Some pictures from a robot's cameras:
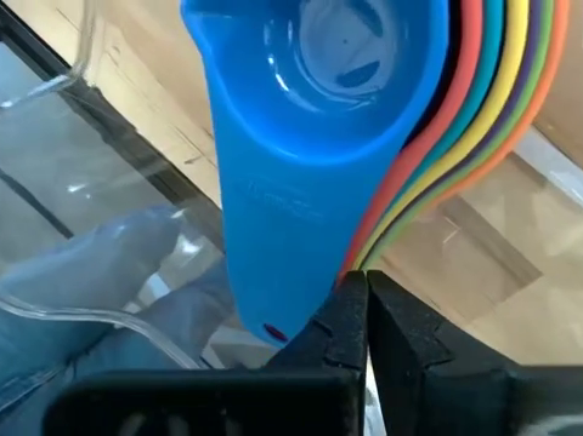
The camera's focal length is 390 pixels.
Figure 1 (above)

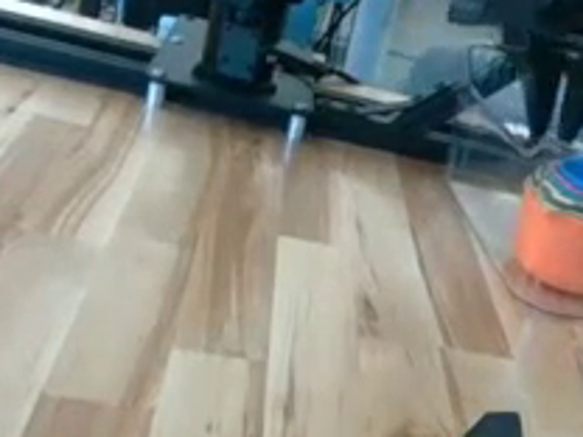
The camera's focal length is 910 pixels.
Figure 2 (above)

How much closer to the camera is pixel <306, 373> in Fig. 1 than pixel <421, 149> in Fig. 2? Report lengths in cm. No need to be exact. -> 72
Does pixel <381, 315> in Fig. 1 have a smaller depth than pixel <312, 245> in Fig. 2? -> yes
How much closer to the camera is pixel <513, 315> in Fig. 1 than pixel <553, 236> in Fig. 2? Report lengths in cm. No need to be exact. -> 39
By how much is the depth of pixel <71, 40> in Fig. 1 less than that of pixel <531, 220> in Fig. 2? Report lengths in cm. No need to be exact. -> 34
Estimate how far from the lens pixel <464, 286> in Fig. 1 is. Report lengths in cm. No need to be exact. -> 17
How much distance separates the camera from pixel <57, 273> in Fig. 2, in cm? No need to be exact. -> 48
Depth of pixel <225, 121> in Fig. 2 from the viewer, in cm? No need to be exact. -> 74
